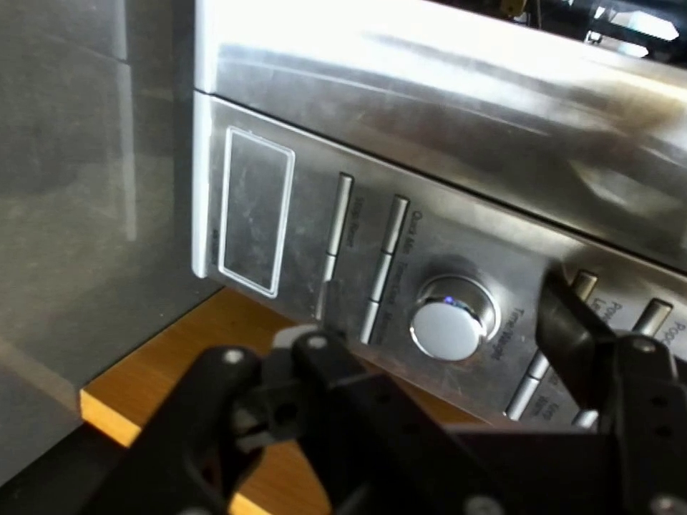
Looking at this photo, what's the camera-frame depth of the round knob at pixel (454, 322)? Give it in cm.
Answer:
17.1 cm
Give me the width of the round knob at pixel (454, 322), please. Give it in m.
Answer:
0.027 m
